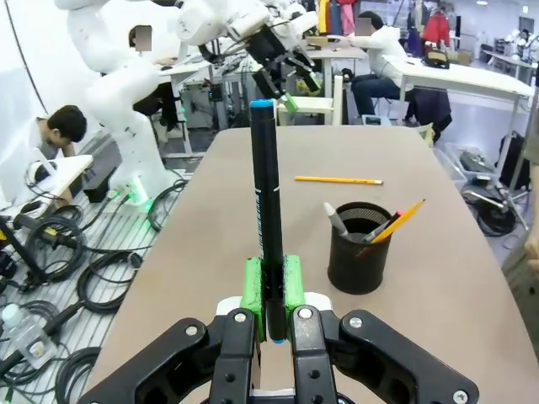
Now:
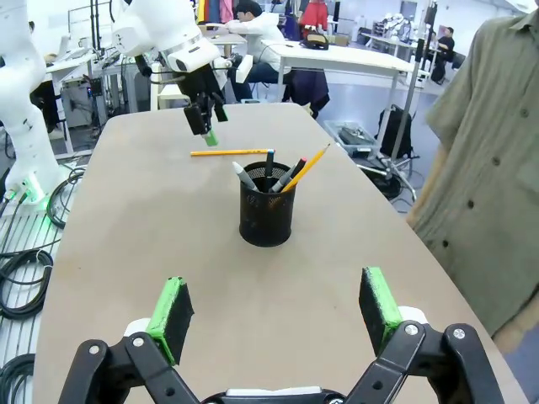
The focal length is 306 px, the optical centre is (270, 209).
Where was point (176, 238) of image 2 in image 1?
hidden
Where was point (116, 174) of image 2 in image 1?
[216, 191]
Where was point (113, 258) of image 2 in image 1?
[195, 280]
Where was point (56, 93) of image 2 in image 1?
[175, 95]
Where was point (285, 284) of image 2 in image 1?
hidden
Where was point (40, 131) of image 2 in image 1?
[144, 139]
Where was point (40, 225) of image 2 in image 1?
[139, 228]
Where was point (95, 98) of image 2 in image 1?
[215, 103]
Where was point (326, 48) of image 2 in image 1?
[447, 67]
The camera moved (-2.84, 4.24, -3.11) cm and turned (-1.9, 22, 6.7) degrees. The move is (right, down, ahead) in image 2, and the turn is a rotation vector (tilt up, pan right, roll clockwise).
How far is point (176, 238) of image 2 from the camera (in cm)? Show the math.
Same point in image 1: hidden, so can't triangulate
Estimated depth ≈ 44.5 cm
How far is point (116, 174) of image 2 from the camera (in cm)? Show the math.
Same point in image 1: (216, 191)
Lens distortion: too large to triangulate
Estimated depth ≈ 56.7 cm
